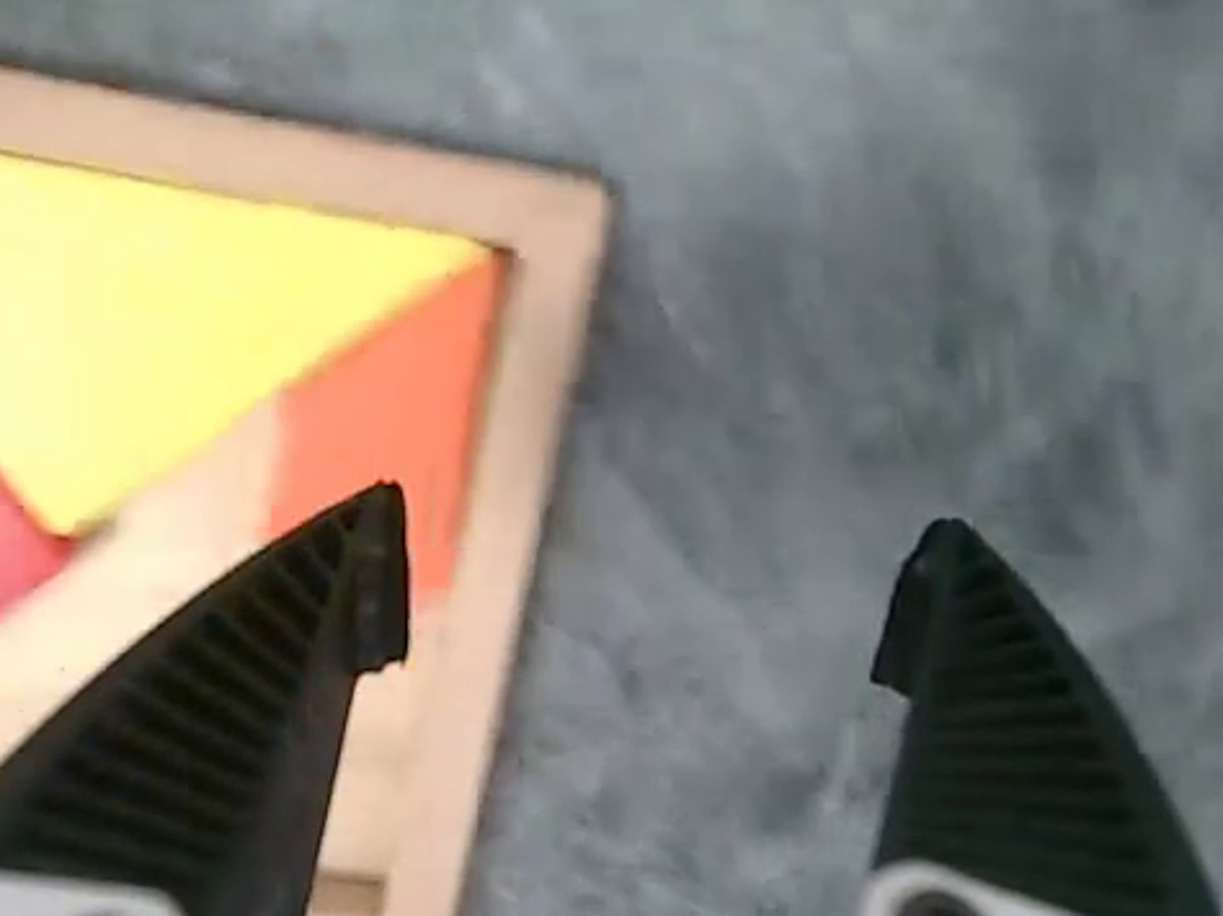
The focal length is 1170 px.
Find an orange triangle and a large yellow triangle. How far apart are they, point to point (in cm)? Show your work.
Orange triangle: pixel (388, 411), depth ~ 16.3 cm
Large yellow triangle: pixel (91, 316), depth ~ 15.9 cm
Offset in the image plane ~ 4.2 cm
Depth offset = 16.3 - 15.9 = 0.4 cm
Distance = sqrt(offset in the image plane**2 + depth offset**2) = sqrt(4.2**2 + 0.4**2) = 4.2 cm
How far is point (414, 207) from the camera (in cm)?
15.7
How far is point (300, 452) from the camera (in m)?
0.166
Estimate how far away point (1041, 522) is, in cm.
17.9
